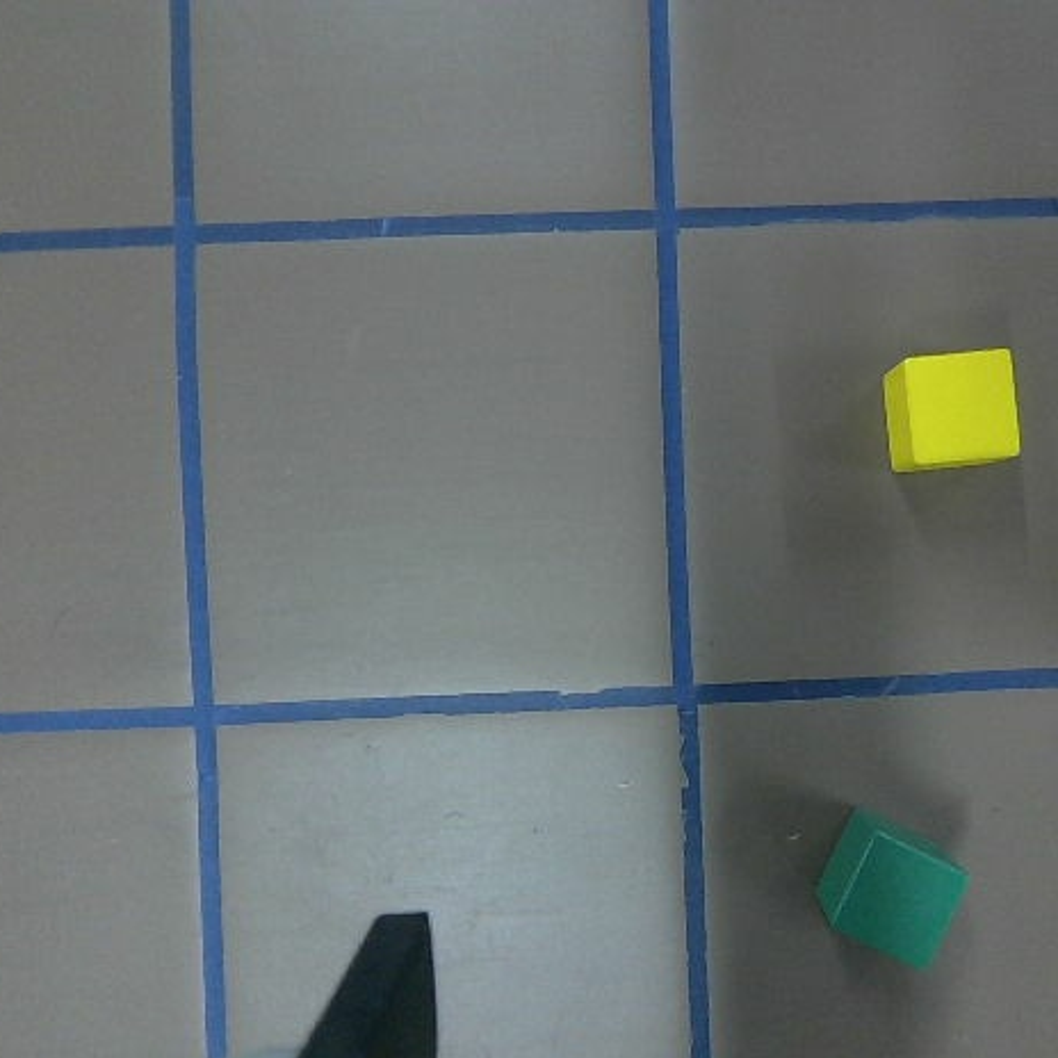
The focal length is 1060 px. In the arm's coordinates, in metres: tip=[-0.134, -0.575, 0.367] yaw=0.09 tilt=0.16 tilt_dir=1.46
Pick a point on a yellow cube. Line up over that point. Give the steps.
Yellow cube: pixel (949, 400)
Spot straight below the gripper: (673, 701)
Error right in the image ≈ 0.126 m
Error up in the image ≈ 0.139 m
Image right, in the arm's axes = (cos(yaw), sin(yaw)) = (cos(0.09), sin(0.09)) = (0.996, 0.090)
Image up, in the arm's axes = (-sin(yaw), cos(yaw)) = (-0.090, 0.996)
Move = error right · image right + error up · image up = 0.126 · (0.996, 0.090) + 0.139 · (-0.090, 0.996) = (0.113, 0.150) m
Target = tip + move = (-0.134, -0.575) + (0.113, 0.150) = (-0.021, -0.425) m
Distance to move = √(0.113² + 0.150²) = 0.188 m
Lined up to begin with (within 0.02 m)? 0.188 ≥ 0.02, so no
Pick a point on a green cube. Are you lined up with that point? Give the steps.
Green cube: pixel (890, 890)
Spot straight below the gripper: (673, 701)
Error right in the image ≈ 0.095 m
Error up in the image ≈ -0.083 m
Image right, in the arm's axes = (cos(yaw), sin(yaw)) = (cos(0.09), sin(0.09)) = (0.996, 0.090)
Image up, in the arm's axes = (-sin(yaw), cos(yaw)) = (-0.090, 0.996)
Move = error right · image right + error up · image up = 0.095 · (0.996, 0.090) + (-0.083) · (-0.090, 0.996) = (0.102, -0.074) m
Target = tip + move = (-0.134, -0.575) + (0.102, -0.074) = (-0.032, -0.649) m
Distance to move = √(0.102² + (-0.074)²) = 0.126 m
Lined up (within 0.02 m)? 0.126 ≥ 0.02, so no
